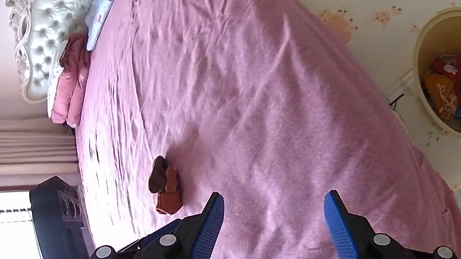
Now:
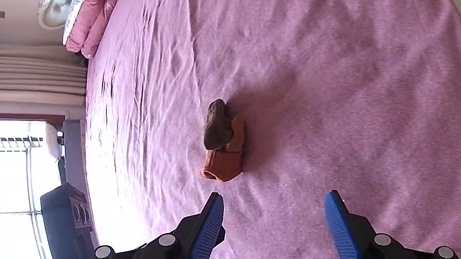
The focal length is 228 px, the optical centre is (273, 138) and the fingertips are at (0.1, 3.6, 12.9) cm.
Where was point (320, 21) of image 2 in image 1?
[204, 84]
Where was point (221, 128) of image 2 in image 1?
[158, 176]
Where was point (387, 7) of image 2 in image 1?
[242, 59]
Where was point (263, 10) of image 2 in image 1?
[174, 82]
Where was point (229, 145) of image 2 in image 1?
[167, 188]
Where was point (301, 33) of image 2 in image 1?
[194, 97]
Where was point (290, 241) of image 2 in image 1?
[218, 251]
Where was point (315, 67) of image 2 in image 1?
[205, 120]
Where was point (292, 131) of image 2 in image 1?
[200, 170]
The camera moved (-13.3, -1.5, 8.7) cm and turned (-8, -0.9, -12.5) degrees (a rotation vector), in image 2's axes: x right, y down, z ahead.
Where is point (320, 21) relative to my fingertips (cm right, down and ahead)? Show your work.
Match in image 1: (204, 84)
Lens distortion: too large to triangulate
Estimated depth ≈ 23.8 cm
Right of the camera ≈ 5.5 cm
Down from the camera ≈ -13.8 cm
From the fingertips = (right, down, depth) − fingertips = (5.5, -13.8, 23.8) − (0.1, 3.6, 12.9) = (5.4, -17.4, 10.9) cm
If I closed now, would that point be between the fingertips? no
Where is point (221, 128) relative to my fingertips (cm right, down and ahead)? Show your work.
Match in image 1: (158, 176)
Lens distortion: too large to triangulate
Estimated depth ≈ 26.6 cm
Right of the camera ≈ -6.3 cm
Down from the camera ≈ -1.3 cm
From the fingertips = (right, down, depth) − fingertips = (-6.3, -1.3, 26.6) − (0.1, 3.6, 12.9) = (-6.4, -4.9, 13.7) cm
If I closed now, would that point be between the fingertips? no
